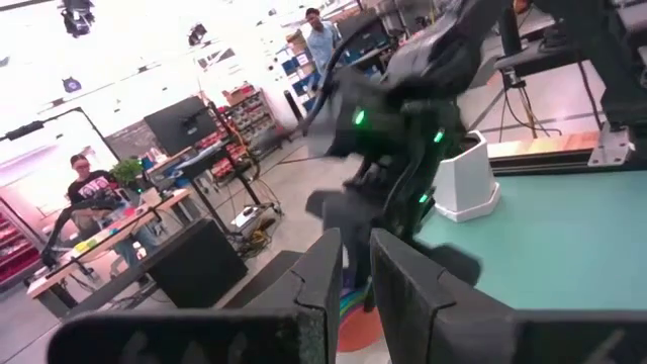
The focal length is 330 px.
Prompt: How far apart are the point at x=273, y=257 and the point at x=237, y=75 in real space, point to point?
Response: 3.51 m

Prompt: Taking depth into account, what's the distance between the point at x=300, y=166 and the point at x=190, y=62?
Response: 2.21 m

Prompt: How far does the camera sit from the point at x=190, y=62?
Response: 4.76 m

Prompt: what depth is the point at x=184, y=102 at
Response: 3.08 m

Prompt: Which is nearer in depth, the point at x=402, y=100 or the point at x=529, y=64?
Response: the point at x=402, y=100

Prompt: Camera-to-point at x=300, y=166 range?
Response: 5.00 m

